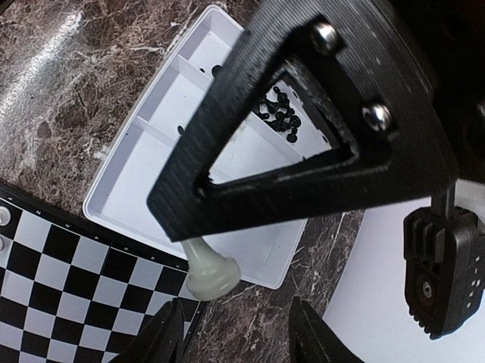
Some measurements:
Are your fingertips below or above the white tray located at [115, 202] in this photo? below
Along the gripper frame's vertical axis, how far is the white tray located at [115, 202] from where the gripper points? down by 4 centimeters
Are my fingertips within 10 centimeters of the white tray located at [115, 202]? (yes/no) no
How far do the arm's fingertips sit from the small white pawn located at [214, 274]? ~3 centimeters
